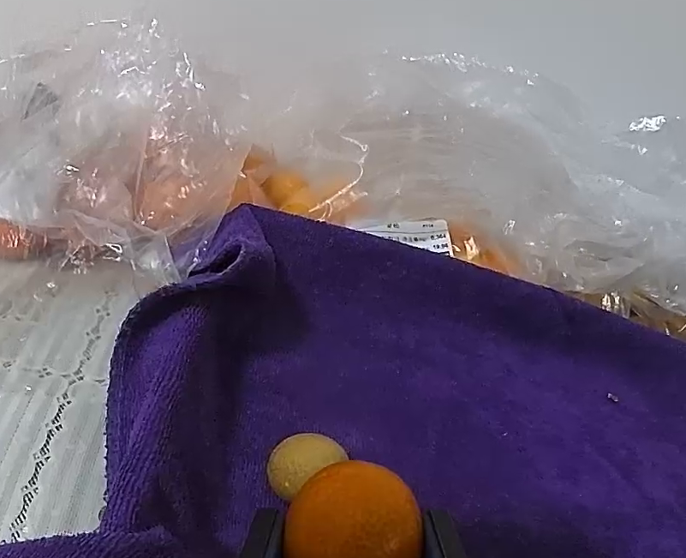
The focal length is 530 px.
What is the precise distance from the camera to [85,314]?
0.678ft

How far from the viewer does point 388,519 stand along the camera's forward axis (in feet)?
0.32

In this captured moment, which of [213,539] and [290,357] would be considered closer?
[213,539]

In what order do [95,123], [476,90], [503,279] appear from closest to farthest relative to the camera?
1. [95,123]
2. [503,279]
3. [476,90]

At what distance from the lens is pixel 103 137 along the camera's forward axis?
9.03 inches

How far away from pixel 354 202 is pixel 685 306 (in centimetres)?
21.8

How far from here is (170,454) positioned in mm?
124

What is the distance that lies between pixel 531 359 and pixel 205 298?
0.18 meters

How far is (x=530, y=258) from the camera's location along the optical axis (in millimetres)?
285

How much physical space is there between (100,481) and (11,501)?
0.03 m

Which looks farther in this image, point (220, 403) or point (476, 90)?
point (476, 90)

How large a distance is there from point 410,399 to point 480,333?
0.232 feet

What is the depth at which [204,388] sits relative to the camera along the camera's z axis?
16.0 cm

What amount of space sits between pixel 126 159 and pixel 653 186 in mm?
313

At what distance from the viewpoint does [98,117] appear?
0.23 m

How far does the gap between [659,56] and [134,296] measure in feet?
1.25

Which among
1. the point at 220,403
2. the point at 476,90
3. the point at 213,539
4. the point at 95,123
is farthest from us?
the point at 476,90

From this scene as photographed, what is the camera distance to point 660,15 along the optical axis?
0.990ft

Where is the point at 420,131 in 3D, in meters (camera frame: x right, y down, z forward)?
(0.044, -0.087, 0.298)

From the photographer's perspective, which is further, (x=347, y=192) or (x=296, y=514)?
(x=347, y=192)

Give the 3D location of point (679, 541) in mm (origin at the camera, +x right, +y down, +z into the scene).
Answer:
(151, 108, 178)

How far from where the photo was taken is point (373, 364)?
22.6cm

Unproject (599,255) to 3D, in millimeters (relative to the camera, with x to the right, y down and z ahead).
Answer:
(156, -20, 300)
